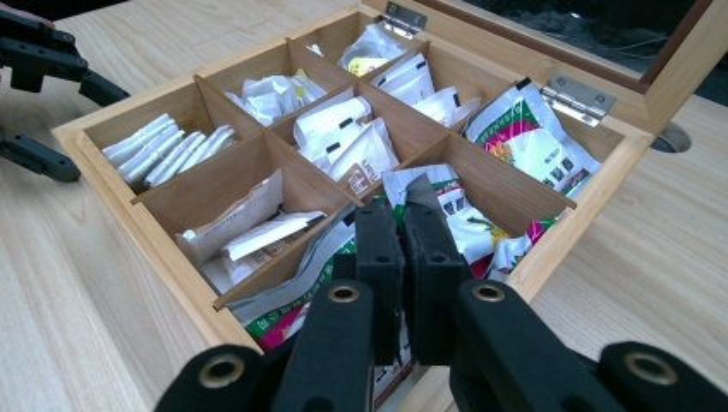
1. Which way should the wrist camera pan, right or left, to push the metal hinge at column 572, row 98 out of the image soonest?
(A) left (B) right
A
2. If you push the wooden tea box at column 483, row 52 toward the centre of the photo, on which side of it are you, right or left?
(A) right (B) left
A
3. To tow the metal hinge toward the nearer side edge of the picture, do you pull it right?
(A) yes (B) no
A
